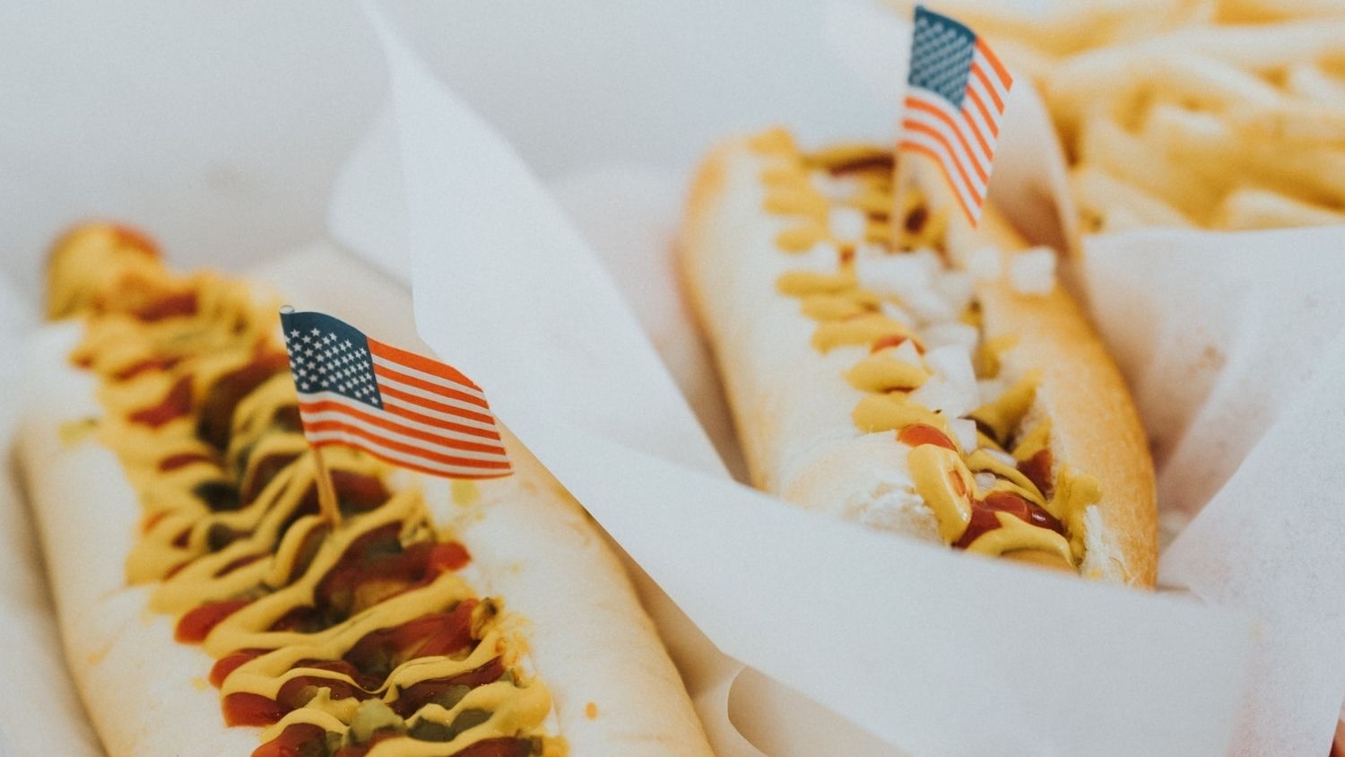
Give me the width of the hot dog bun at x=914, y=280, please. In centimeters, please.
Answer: Roughly 6.3 centimeters.
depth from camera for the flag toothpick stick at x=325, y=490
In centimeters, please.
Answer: Roughly 22.7 centimeters.
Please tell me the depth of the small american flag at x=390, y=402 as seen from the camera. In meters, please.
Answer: Roughly 0.215 meters.
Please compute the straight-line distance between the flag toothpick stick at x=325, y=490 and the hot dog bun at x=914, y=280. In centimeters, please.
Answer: Roughly 10.8 centimeters.
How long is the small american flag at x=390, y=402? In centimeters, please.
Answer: Roughly 3.8 centimeters.
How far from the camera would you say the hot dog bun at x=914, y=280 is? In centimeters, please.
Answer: Roughly 25.7 centimeters.
